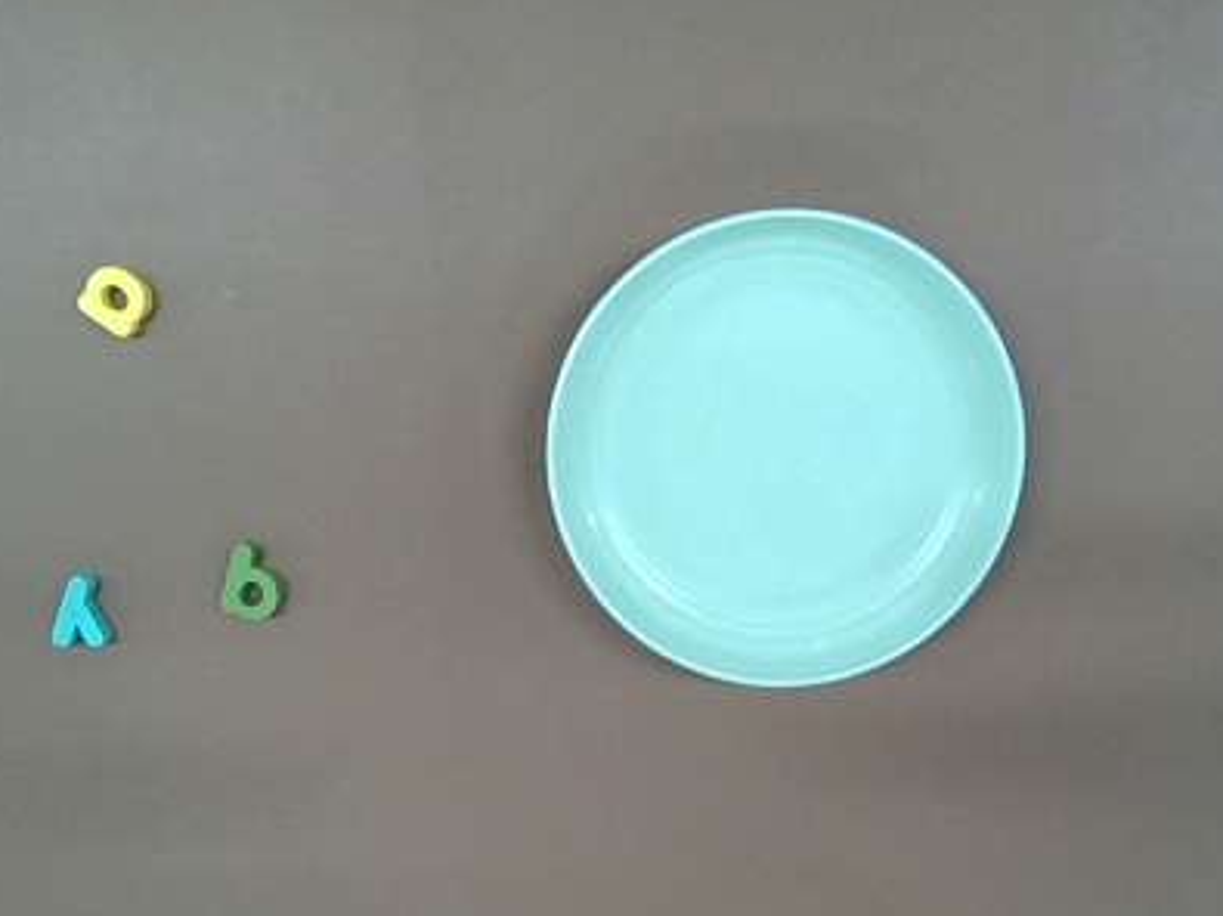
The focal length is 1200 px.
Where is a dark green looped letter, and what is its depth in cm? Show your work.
Position in the image: (249, 586)
Edge pixels: (252, 543), (252, 620)
Size in pixels = 620 - 543 = 77 px
Real size ≈ 3.5 cm
Distance from the camera = focal length * real size / size in pixels = 1200 * 3.5 / 77 = 54.5 cm
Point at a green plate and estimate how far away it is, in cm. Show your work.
Position in the image: (784, 450)
Edge pixels: (546, 448), (1026, 448)
Size in pixels = 1026 - 546 = 480 px
Real size ≈ 20.0 cm
Distance from the camera = focal length * real size / size in pixels = 1200 * 20.0 / 480 = 50.0 cm
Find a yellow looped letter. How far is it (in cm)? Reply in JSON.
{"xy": [119, 304], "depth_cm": 50.4}
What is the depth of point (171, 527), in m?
0.530
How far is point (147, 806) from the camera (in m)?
0.565
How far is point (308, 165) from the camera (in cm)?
49.1
